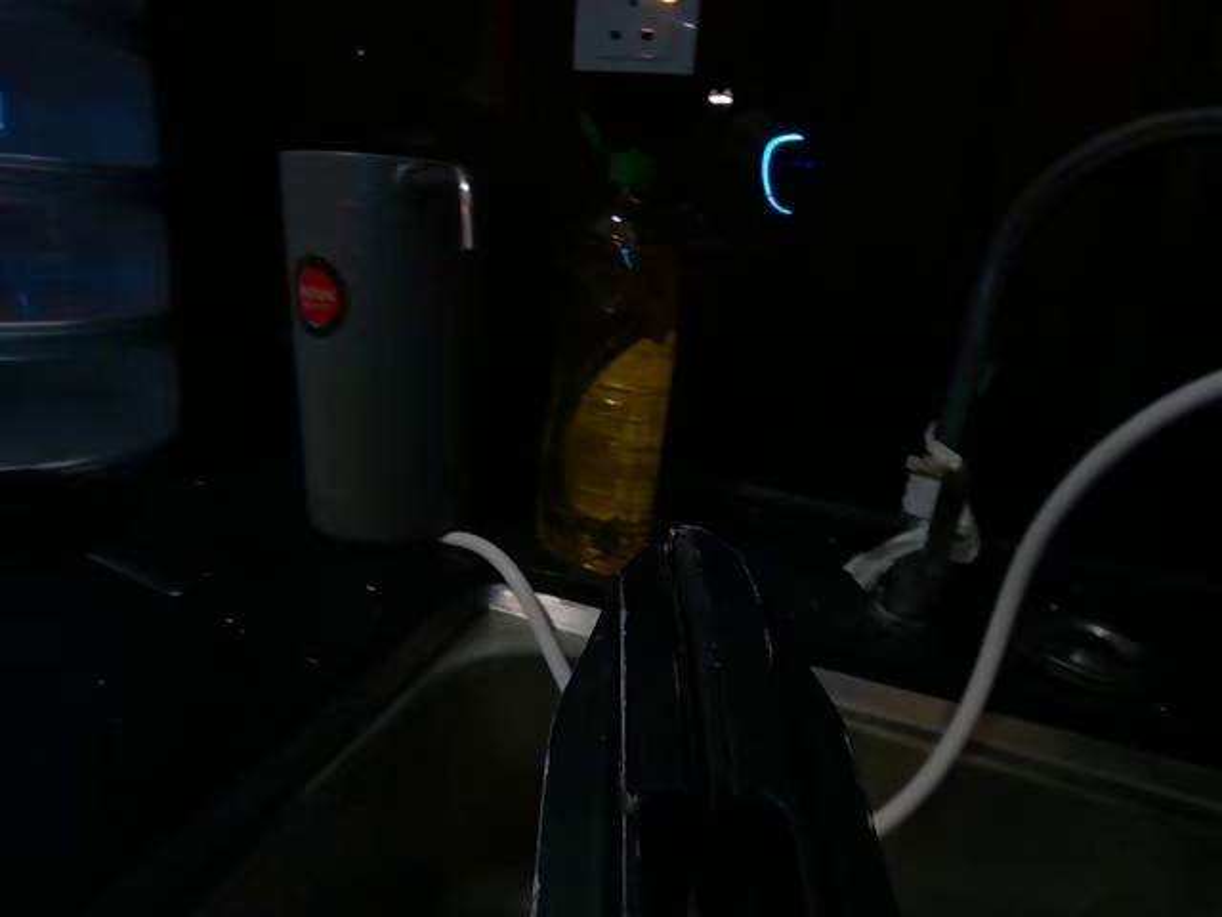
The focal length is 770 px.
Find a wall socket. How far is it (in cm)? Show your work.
Pixel: (638, 29)
Opposite edges: (575, 38), (695, 38)
Apparent span = 695 − 575 = 120 px
True span ≈ 7.5 cm
Depth = focal length × true span ÷ apparent span = 770 × 7.5 ÷ 120 = 48.1 cm
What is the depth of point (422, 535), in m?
0.476
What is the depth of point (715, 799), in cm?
6.5
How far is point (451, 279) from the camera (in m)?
0.444
